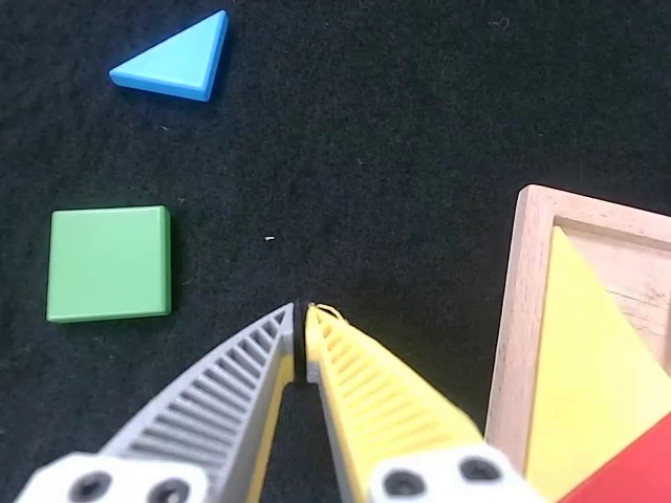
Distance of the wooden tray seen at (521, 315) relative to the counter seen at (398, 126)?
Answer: 80 mm
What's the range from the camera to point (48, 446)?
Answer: 145 mm
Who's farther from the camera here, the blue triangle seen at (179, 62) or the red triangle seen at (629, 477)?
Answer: the blue triangle
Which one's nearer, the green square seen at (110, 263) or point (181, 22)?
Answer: the green square seen at (110, 263)
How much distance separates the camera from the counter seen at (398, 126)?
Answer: 177 mm
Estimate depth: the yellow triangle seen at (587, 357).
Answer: 159 mm
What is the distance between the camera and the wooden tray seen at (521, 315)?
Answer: 163 mm
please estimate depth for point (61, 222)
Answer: 153 mm
